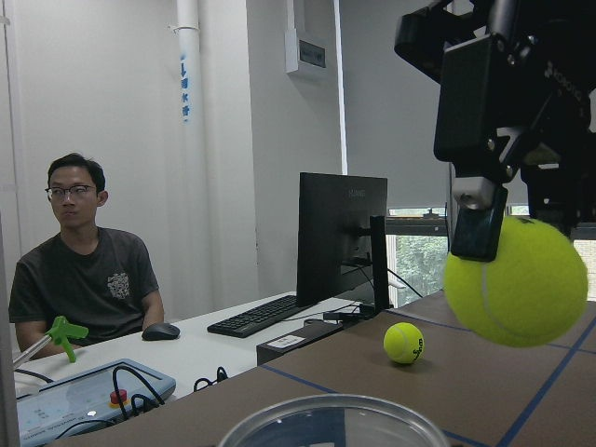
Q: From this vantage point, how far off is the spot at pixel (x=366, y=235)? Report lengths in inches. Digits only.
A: 49.1
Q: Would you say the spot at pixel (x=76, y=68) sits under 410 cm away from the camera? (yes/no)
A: Yes.
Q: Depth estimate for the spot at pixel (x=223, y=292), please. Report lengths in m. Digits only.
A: 2.539
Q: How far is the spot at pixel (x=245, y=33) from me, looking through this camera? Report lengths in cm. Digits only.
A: 233.9
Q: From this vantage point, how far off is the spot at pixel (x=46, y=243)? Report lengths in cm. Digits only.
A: 154.0
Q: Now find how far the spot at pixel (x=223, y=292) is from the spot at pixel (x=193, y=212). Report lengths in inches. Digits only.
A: 19.7
